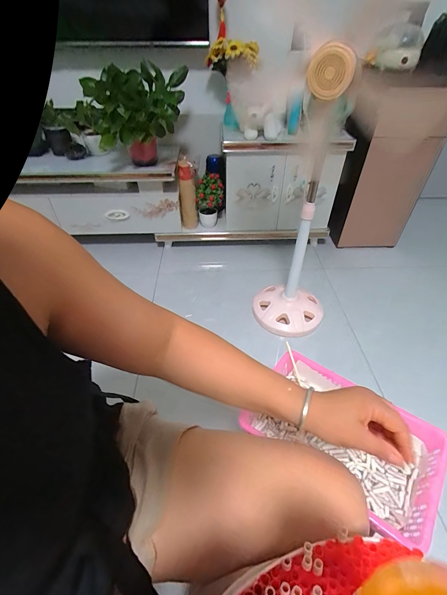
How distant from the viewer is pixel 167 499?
0.339 meters

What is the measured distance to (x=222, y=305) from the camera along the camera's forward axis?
1.561 m

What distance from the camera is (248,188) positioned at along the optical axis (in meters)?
1.275

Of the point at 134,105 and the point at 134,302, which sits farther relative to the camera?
the point at 134,105

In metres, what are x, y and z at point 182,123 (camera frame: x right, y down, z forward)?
(-0.194, -0.832, 1.383)

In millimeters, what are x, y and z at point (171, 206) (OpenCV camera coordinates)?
(-236, -414, 1327)

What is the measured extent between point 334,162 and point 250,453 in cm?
123.5

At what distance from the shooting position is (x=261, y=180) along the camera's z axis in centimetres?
127.8

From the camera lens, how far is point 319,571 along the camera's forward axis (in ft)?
0.804

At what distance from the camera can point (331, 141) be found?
114.4 centimetres

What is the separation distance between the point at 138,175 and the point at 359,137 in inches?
35.71

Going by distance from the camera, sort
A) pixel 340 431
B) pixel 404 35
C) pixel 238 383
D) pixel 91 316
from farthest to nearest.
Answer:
pixel 404 35 > pixel 238 383 > pixel 340 431 > pixel 91 316

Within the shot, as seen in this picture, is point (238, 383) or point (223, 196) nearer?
point (238, 383)

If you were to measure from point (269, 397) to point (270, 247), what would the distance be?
3.866 feet

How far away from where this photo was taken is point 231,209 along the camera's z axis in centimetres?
142.1

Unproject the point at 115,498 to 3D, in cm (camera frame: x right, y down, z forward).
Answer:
(-12.3, 23.1, 33.3)

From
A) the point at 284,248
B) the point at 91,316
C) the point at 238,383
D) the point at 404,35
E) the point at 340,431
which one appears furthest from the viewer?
the point at 284,248

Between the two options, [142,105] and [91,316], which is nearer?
[91,316]

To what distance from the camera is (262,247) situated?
1482mm

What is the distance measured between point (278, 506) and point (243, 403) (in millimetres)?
116

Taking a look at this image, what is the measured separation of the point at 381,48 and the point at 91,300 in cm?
123.9

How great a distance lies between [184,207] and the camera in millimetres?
1355

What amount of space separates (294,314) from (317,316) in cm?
9.9
